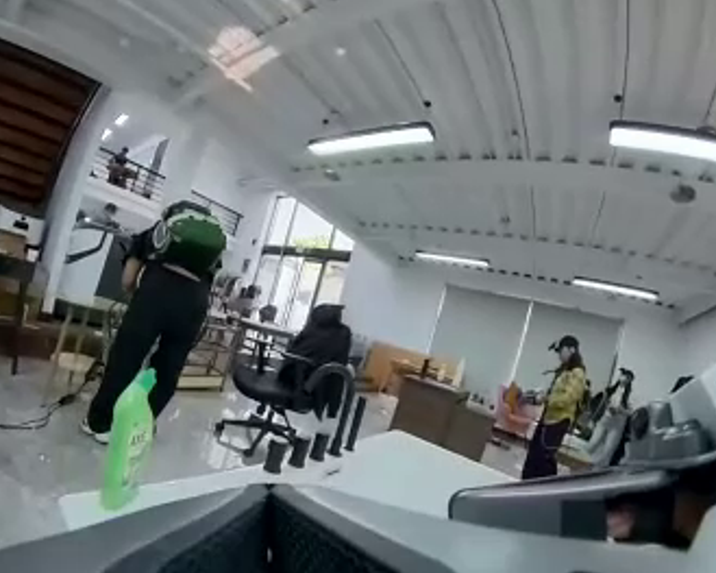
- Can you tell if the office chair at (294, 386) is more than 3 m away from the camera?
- Nope.
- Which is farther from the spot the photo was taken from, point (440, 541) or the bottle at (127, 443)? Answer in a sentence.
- Between point (440, 541) and the bottle at (127, 443), the object deeper in the scene is the bottle at (127, 443).
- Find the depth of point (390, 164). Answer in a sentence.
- Seen from the camera, point (390, 164) lies at a depth of 3.55 m.
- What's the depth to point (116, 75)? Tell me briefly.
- Point (116, 75) has a depth from the camera of 2.13 m.
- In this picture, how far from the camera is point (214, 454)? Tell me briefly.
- The distance between the lens and point (214, 454) is 1.68 m.
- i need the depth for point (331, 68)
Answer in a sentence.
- Seen from the camera, point (331, 68) lies at a depth of 2.38 m.
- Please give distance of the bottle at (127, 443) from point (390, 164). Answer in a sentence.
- Taking depth into account, the bottle at (127, 443) and point (390, 164) are 3.61 m apart.
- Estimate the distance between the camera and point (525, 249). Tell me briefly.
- From the lens, point (525, 249) is about 4.61 m away.
